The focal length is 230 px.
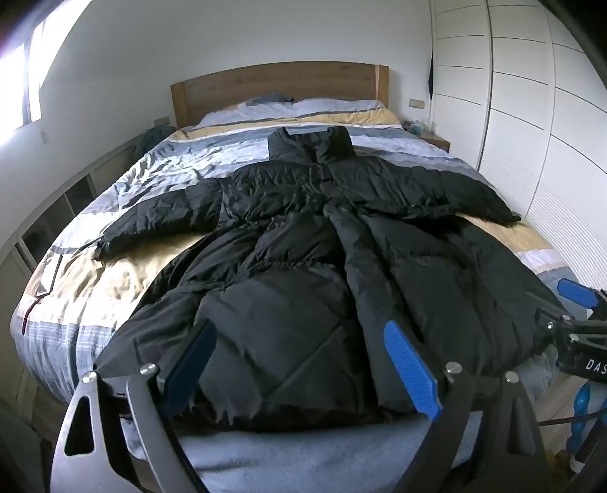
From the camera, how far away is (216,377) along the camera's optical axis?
166 millimetres

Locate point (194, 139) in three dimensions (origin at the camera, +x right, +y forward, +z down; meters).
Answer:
(-0.671, 1.244, -0.734)

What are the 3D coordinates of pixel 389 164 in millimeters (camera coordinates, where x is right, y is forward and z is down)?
(234, 550, -238)

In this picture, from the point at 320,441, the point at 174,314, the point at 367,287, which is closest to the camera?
the point at 320,441

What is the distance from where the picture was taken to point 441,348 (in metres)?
0.20

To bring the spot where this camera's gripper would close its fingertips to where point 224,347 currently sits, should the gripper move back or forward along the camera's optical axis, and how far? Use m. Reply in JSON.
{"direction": "forward", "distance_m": 0.059}

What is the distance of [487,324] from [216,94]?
6.910 ft

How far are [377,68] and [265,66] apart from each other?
0.93 m

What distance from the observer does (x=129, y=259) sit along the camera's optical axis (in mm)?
403

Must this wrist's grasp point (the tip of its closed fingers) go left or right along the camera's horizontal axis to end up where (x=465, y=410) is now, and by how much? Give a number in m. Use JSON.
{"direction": "right", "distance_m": 0.050}

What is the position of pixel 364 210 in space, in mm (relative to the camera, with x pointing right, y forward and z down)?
(109, 383, -76)

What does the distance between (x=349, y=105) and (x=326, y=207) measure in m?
1.47

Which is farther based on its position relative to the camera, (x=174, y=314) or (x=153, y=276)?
(x=153, y=276)

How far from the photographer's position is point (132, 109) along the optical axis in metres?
1.36

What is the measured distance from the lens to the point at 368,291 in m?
0.25

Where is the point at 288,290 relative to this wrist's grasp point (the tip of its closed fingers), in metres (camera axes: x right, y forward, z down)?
(-0.013, 0.112, 0.002)

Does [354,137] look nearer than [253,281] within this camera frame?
No

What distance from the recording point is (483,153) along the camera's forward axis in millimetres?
1201

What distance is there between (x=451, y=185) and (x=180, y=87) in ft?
6.76

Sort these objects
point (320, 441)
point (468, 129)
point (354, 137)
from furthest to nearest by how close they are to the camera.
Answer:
1. point (468, 129)
2. point (354, 137)
3. point (320, 441)

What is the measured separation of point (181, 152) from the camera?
1034 mm

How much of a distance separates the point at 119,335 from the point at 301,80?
1995 mm

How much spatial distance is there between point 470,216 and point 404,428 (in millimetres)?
483

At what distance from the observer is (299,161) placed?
64.7 centimetres

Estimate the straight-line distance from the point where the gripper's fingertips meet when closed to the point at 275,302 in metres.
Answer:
0.10

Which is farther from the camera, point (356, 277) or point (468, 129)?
point (468, 129)

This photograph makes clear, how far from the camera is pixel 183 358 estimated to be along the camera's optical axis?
7.6cm
